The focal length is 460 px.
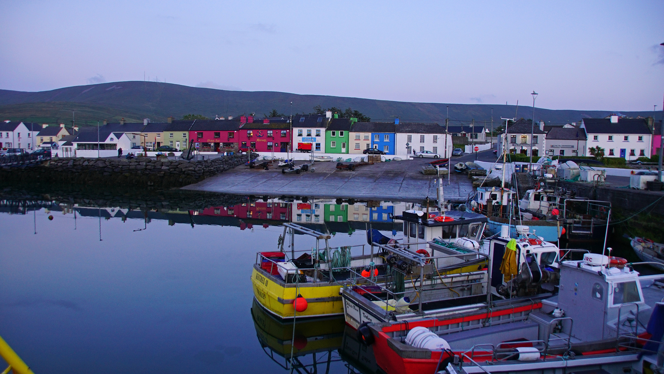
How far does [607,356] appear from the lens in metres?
8.50

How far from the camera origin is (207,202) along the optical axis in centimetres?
3922

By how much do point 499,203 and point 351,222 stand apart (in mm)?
9002

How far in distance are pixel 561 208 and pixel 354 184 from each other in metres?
22.4

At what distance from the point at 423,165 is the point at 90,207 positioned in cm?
3485

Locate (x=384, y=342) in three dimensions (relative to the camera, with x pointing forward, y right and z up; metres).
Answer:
(9.79, 1.12, -3.27)

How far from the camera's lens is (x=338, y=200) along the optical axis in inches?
1565

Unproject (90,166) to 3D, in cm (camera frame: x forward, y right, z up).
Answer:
(5506, -2866, 244)

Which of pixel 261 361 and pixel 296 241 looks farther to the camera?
pixel 296 241

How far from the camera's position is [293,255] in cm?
1502

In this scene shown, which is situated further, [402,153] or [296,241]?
[402,153]

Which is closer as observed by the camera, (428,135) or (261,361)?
(261,361)

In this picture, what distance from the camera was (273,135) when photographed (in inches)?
2864

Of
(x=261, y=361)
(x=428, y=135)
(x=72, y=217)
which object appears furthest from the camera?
(x=428, y=135)

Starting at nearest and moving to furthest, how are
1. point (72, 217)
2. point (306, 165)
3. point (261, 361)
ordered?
point (261, 361) < point (72, 217) < point (306, 165)

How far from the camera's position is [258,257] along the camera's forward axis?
17594 mm

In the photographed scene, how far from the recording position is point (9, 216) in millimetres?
32250

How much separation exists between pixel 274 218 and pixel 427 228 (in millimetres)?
16737

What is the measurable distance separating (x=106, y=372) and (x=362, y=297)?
6250mm

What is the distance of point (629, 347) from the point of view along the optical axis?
338 inches

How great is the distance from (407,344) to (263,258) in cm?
707

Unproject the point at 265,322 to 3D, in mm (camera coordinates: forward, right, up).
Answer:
(13430, -1913, -3931)

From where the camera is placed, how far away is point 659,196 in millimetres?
23062
